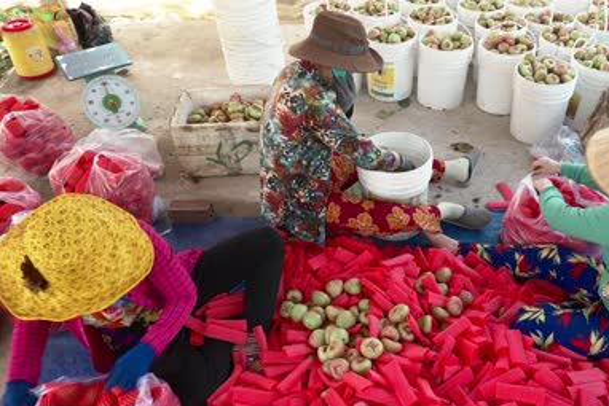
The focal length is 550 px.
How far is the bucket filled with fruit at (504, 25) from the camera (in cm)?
378.7
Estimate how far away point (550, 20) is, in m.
3.846
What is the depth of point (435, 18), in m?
3.785
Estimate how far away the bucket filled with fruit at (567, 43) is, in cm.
355.9
